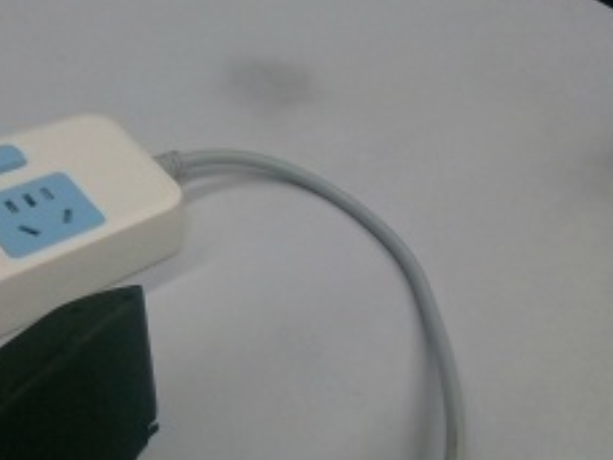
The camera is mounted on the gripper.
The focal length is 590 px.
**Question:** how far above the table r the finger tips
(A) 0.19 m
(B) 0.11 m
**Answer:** B

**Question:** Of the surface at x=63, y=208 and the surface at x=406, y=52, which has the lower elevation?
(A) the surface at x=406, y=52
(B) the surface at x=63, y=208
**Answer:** A

